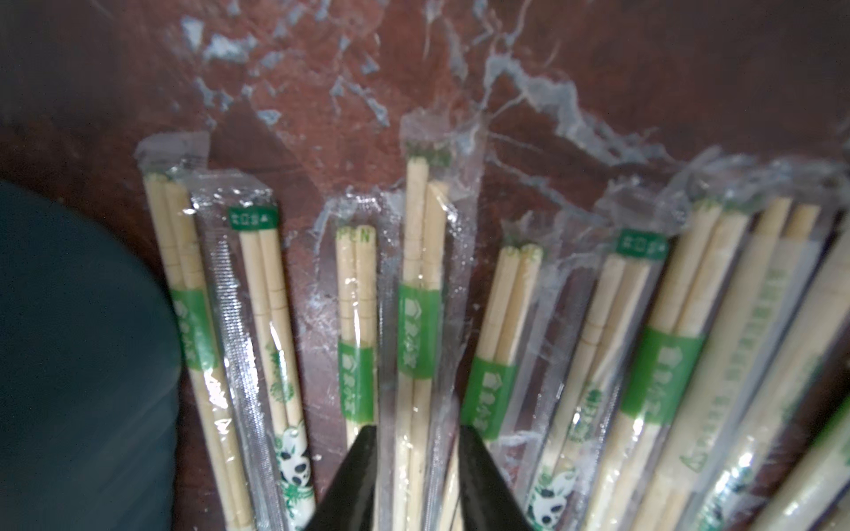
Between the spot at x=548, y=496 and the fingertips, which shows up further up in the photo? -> the fingertips
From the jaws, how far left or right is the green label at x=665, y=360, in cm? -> 6.8cm to the right
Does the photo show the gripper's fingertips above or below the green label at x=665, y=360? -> below
